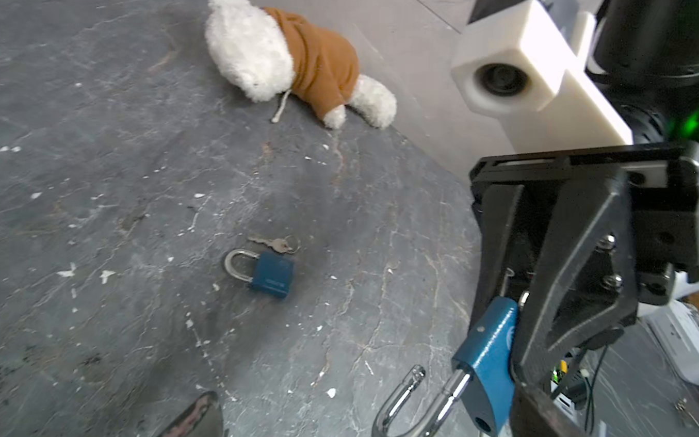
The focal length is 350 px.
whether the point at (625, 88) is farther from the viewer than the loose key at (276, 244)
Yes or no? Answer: No
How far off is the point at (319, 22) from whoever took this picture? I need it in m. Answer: Its depth is about 0.684 m.
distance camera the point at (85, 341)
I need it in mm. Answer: Around 256 mm.
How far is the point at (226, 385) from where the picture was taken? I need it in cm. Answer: About 27.4 cm.
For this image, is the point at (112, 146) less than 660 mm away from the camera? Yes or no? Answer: Yes
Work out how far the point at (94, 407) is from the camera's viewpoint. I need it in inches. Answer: Looks like 9.3 in.
